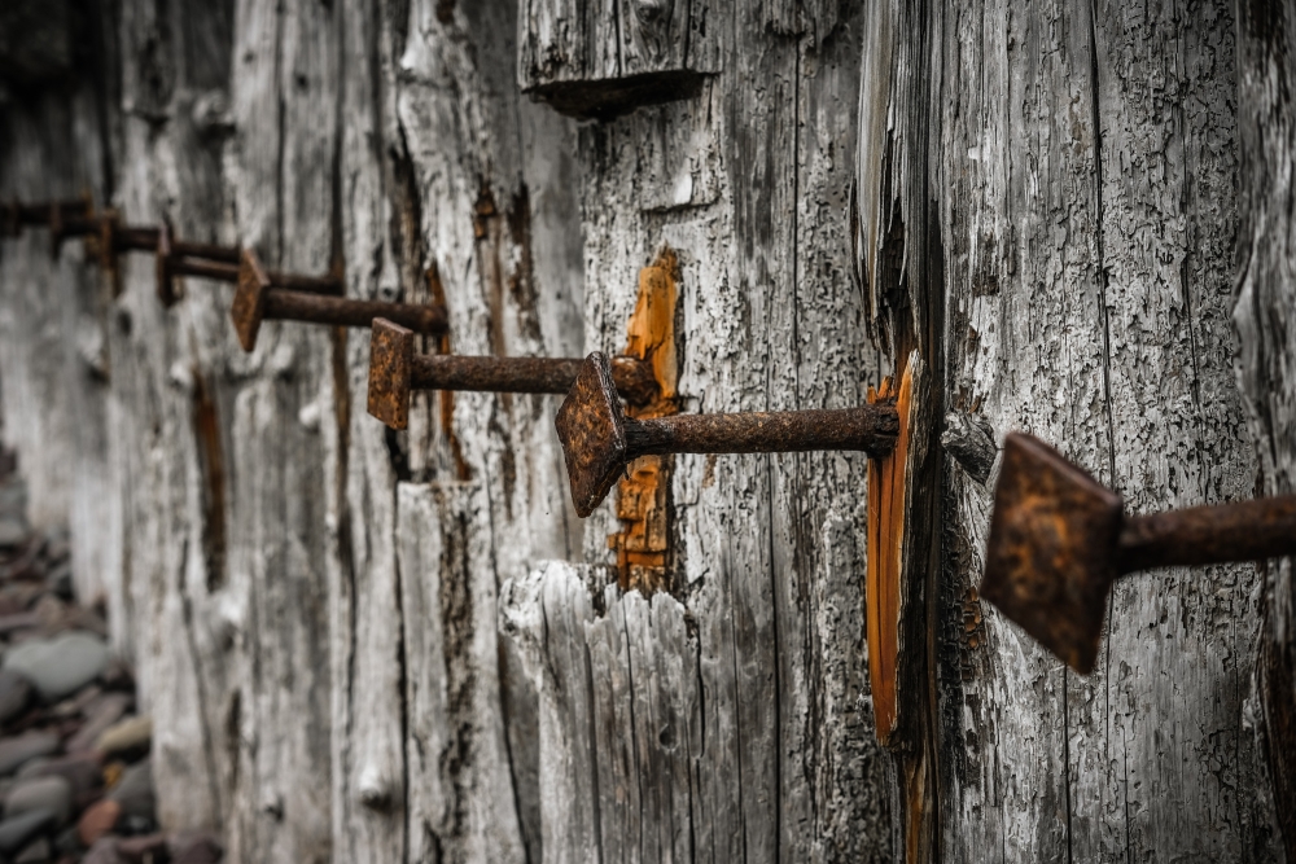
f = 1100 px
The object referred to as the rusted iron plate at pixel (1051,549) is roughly 9.7 centimeters long.
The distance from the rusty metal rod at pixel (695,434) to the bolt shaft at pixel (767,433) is 4.4 centimeters.
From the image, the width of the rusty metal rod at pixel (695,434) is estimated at 2.0 centimeters.
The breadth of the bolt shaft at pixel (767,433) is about 2.1 centimeters.
